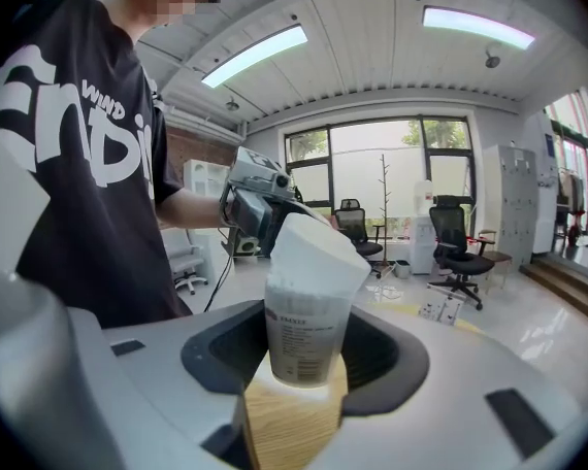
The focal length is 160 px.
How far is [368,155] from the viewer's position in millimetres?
2406

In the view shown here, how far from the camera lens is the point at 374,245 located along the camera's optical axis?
2024 millimetres

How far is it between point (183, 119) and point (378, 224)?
3.747 meters

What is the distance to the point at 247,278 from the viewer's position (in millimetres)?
2422

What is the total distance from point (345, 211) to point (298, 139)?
1.870m

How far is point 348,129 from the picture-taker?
2.464m

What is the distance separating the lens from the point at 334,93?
1954mm

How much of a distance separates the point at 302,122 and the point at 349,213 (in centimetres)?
193.1

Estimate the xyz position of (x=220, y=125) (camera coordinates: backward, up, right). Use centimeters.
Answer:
(-263.8, 224.9, -156.9)

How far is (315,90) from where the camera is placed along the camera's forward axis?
6.258 feet

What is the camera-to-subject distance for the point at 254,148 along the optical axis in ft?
9.986

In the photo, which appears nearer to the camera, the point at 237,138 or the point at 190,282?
the point at 190,282

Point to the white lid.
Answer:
[317,259]

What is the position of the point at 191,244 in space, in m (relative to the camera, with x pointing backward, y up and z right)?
(-2.241, -0.170, -1.628)

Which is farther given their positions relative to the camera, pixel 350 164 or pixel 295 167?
pixel 295 167

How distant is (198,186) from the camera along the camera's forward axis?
2349mm

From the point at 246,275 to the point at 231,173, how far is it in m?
2.581
